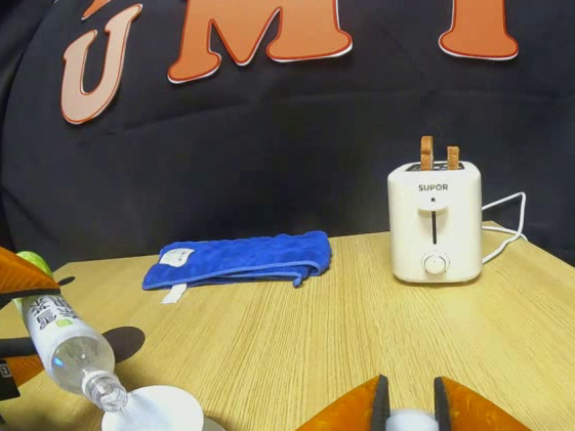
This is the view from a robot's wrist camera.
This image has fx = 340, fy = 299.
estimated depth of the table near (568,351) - 196 mm
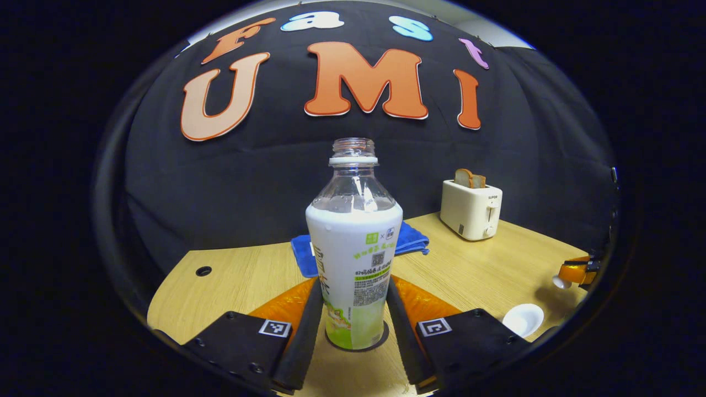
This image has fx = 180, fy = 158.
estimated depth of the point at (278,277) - 335 mm
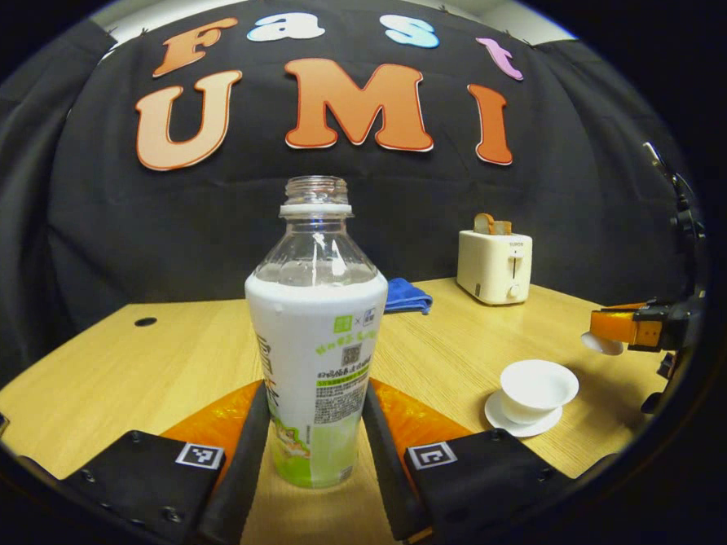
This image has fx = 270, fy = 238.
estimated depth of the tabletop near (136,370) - 232 mm
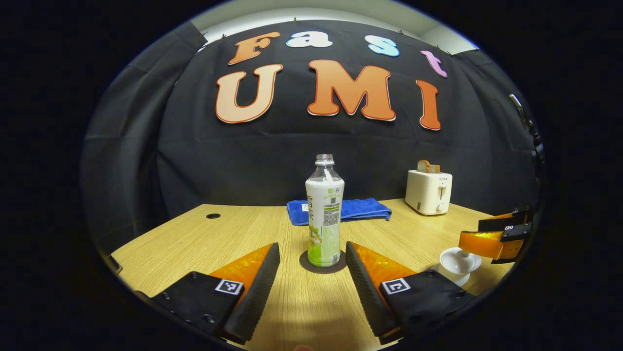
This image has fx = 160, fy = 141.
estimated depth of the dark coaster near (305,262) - 246 mm
